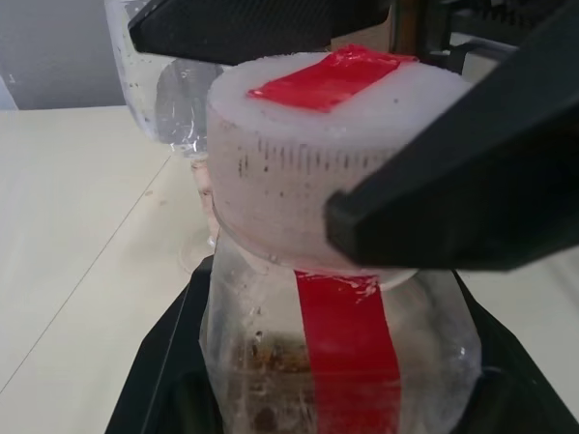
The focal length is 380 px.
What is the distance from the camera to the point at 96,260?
11.89 inches

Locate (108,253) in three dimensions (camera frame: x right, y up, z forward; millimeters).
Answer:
(-147, -30, 308)

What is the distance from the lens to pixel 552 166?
0.128 feet

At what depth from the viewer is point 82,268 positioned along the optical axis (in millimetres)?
296

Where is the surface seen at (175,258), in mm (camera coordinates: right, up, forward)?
(-89, -32, 296)

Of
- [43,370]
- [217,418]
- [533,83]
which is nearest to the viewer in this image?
[533,83]

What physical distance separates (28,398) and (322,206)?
23.6cm

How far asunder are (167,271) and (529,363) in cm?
25.9

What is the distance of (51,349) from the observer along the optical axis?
235 mm

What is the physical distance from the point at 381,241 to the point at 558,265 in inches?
10.12

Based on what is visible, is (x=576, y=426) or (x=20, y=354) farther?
(x=20, y=354)

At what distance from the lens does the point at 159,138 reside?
212 mm

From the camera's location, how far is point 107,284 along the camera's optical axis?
278 mm

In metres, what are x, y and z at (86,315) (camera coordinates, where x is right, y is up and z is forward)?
(-0.138, -0.067, 0.255)

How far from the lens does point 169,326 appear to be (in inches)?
2.60

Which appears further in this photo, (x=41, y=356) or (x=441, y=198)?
(x=41, y=356)

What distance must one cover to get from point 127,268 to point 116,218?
0.250 ft

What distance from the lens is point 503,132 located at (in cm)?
3.9

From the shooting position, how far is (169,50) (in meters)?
0.079

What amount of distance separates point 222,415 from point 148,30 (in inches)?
2.90

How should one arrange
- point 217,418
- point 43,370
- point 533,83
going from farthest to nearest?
1. point 43,370
2. point 217,418
3. point 533,83

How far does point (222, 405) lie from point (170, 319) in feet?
0.057

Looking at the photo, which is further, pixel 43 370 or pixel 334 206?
pixel 43 370
